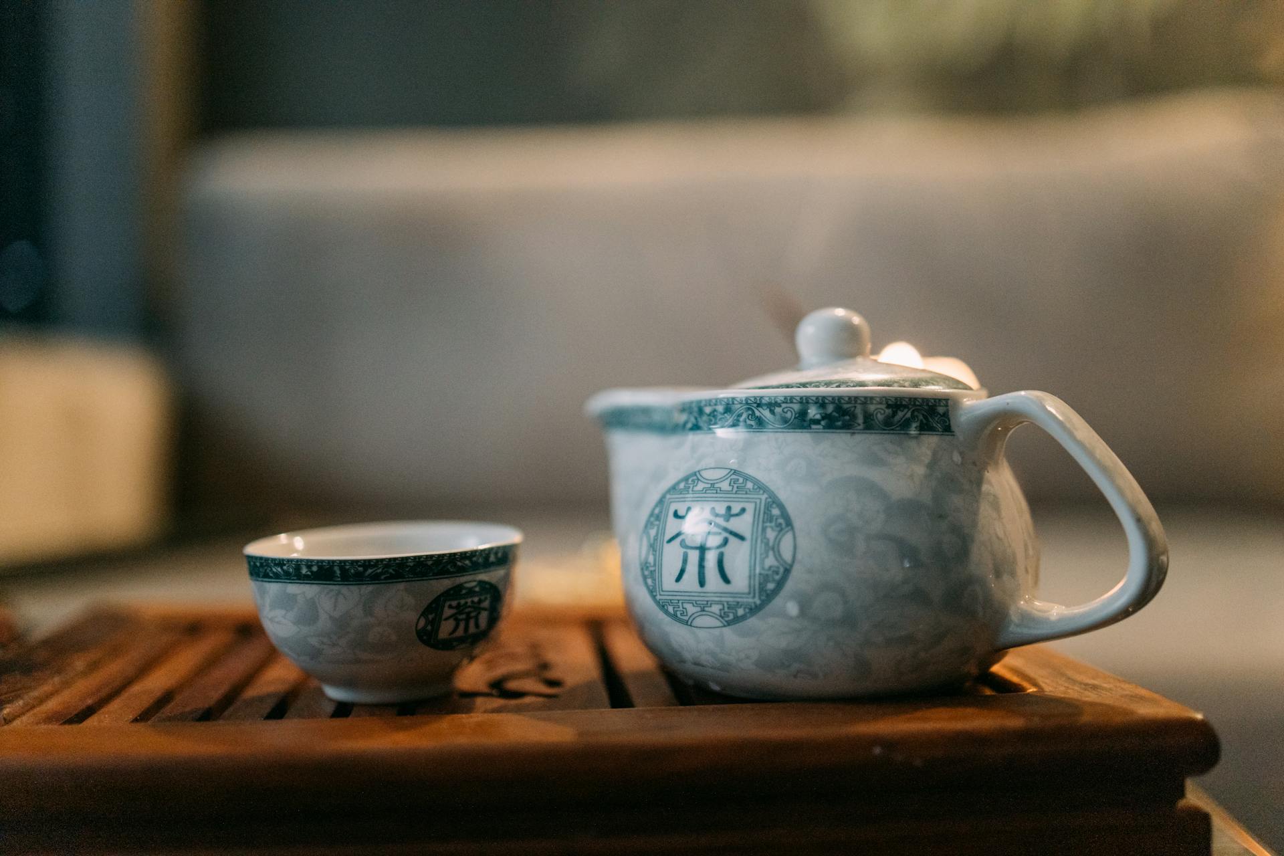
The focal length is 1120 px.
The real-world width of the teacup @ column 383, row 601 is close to seven centimetres.
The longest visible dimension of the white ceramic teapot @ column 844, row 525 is fourteen centimetres.
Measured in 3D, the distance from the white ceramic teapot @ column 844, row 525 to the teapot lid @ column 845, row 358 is six centimetres.
